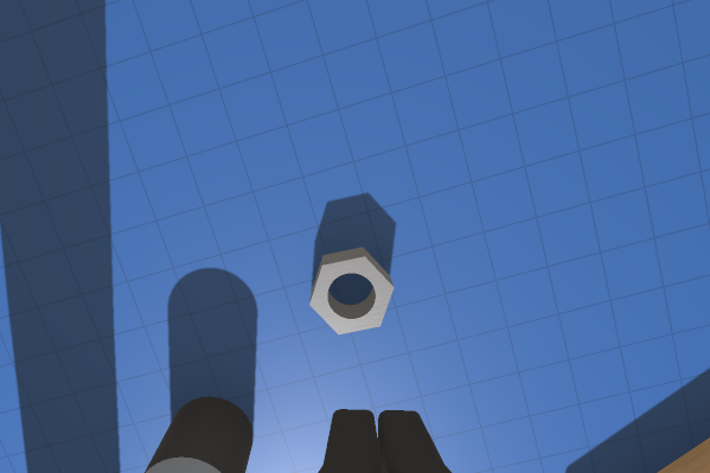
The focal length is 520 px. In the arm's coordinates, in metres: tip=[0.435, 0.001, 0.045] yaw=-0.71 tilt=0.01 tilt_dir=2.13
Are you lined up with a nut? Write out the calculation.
Nut: pixel (357, 312)
Where the gripper would land: (354, 277)
Gap right in the image ≈ 0.002 m
Gap up in the image ≈ -0.013 m
Image right, in the arm's axes = (cos(yaw), sin(yaw)) = (cos(-0.71), sin(-0.71)) = (0.758, -0.652)
Image up, in the arm's axes = (-sin(yaw), cos(yaw)) = (0.652, 0.758)
Move = gap right × image right + gap up × image up = 0.002 × (0.758, -0.652) + (-0.013) × (0.652, 0.758) = (-0.007, -0.011) m
Goal = tip + move = (0.435, 0.001) + (-0.007, -0.011) = (0.428, -0.010) m
Length of the move = √((-0.007)² + (-0.011)²) = 0.013 m
Lined up (within 0.02 m)? 0.013 < 0.02, so yes
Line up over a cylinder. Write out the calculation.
Cylinder: pixel (197, 472)
Where the gripper would land: (354, 277)
Gap right in the image ≈ -0.064 m
Gap up in the image ≈ -0.068 m
Image right, in the arm's axes = (cos(yaw), sin(yaw)) = (cos(-0.71), sin(-0.71)) = (0.758, -0.652)
Image up, in the arm's axes = (-sin(yaw), cos(yaw)) = (0.652, 0.758)
Move = gap right × image right + gap up × image up = -0.064 × (0.758, -0.652) + (-0.068) × (0.652, 0.758) = (-0.093, -0.010) m
Goal = tip + move = (0.435, 0.001) + (-0.093, -0.010) = (0.342, -0.009) m
Length of the move = √((-0.093)² + (-0.010)²) = 0.094 m
Lined up before moving (within 0.02 m)? 0.094 ≥ 0.02, so no
